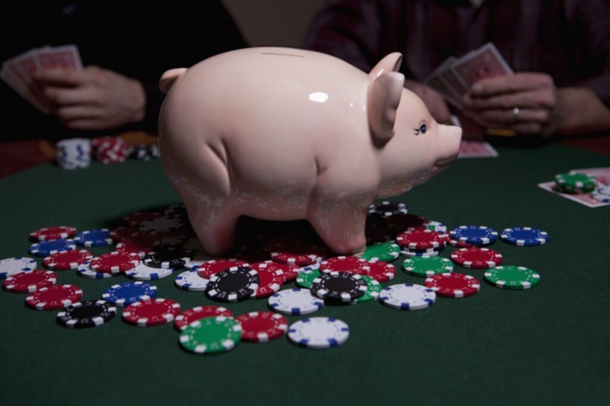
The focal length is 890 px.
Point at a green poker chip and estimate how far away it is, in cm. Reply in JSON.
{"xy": [211, 335], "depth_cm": 55.2}
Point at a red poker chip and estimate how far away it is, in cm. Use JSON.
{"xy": [199, 315], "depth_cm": 58.1}
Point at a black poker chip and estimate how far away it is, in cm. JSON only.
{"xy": [86, 314], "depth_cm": 58.9}
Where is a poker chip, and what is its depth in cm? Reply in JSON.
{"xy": [318, 333], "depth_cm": 55.3}
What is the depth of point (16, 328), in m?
0.583
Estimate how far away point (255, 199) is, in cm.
63.3
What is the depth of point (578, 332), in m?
0.555
